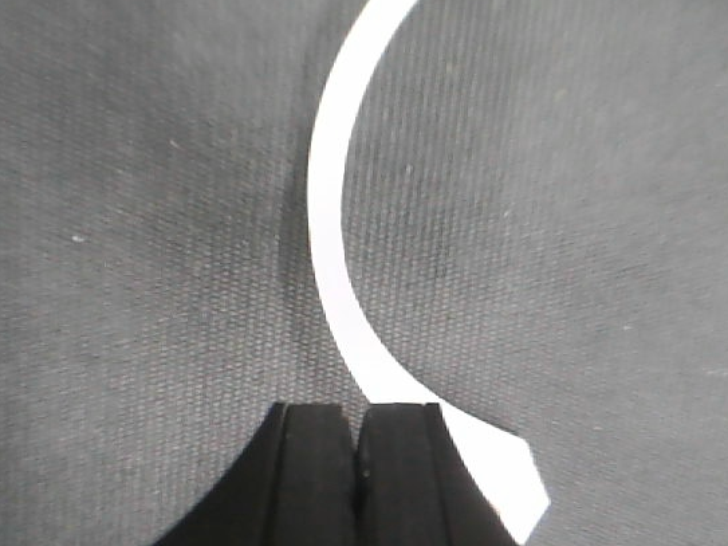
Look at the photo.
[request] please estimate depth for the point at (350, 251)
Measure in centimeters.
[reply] 17.2
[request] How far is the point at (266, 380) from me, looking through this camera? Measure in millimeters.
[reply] 181
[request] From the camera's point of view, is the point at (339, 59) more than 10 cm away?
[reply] Yes
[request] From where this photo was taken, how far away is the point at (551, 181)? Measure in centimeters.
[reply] 17.0
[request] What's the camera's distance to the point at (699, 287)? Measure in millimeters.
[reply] 182
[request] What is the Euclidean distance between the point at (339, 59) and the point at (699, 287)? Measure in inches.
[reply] 4.4
